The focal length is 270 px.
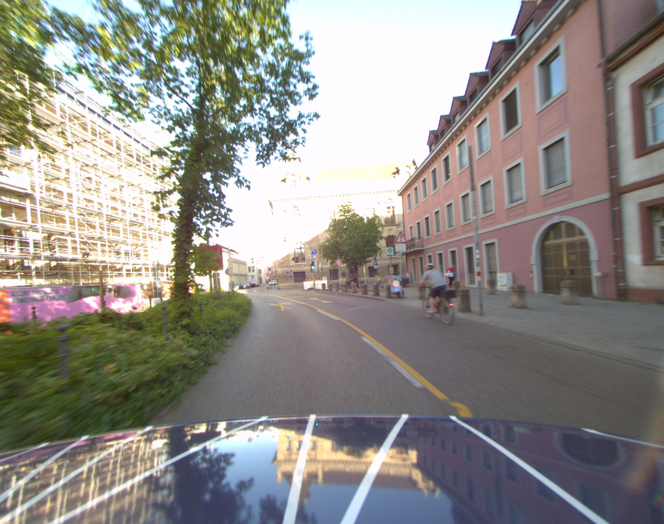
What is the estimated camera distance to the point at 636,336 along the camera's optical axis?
628cm

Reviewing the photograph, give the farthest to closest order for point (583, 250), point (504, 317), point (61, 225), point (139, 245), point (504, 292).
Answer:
point (139, 245), point (61, 225), point (504, 292), point (583, 250), point (504, 317)

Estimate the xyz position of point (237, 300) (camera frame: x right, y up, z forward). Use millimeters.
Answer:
(-4605, -1901, 12677)

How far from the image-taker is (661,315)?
26.0 feet

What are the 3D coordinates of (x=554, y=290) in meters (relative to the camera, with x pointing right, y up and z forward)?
(9.75, -1.33, 12.74)

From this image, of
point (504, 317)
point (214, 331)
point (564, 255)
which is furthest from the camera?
point (564, 255)

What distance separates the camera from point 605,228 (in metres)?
10.3

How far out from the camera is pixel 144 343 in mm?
5410

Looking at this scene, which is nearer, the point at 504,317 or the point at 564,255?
the point at 504,317

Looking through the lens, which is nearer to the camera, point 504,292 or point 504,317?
point 504,317

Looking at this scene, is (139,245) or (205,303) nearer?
(205,303)

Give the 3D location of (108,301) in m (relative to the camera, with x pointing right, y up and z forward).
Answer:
(-14.14, -2.48, 16.01)

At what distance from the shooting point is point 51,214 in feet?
64.4

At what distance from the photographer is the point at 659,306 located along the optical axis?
344 inches

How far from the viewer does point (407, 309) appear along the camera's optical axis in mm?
12313

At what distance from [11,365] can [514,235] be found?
1796 cm

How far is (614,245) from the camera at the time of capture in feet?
32.4

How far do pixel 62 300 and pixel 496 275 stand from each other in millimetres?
24053

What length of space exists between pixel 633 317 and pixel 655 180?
416 centimetres

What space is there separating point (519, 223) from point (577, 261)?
11.1 feet

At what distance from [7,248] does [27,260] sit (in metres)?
1.43

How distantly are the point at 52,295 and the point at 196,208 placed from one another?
1348cm

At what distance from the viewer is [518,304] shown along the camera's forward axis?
31.1ft
